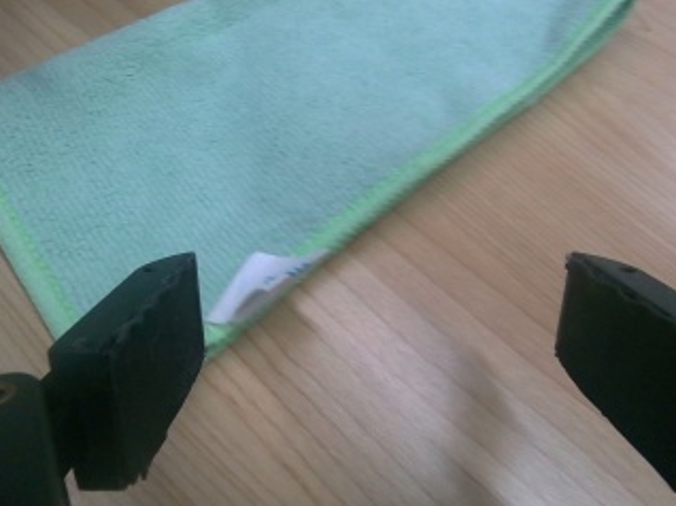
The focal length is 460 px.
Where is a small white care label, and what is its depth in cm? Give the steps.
Position in the image: (268, 273)
Opposite edges: (247, 262), (275, 296)
Size in pixels = sqrt((275 - 247)^2 + (296 - 262)^2) = 44 px
True size: about 1.2 cm
Distance = focal length * true size / size in pixels = 460 * 1.2 / 44 = 12.5 cm
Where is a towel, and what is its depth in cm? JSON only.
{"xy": [222, 135], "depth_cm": 16.2}
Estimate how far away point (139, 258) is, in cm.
13.8
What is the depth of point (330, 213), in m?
0.148
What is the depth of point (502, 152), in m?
0.163
